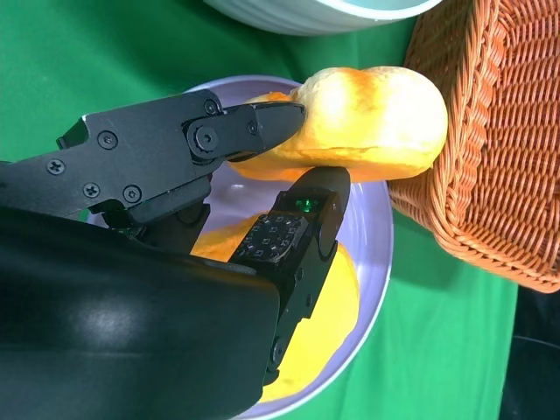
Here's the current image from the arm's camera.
I'd like to know which is nearer the camera: the plate at pixel column 382, row 263 or the bread at pixel column 367, row 122.
[A] the plate
[B] the bread
[B]
Tell me which of the point at column 426, row 176 and the point at column 27, row 41 is more distant from the lens.
[A] the point at column 426, row 176
[B] the point at column 27, row 41
[A]
Along the viewing direction, how far away is the point at column 62, row 102?
[A] 15.5 cm
[B] 8.2 cm
[A]
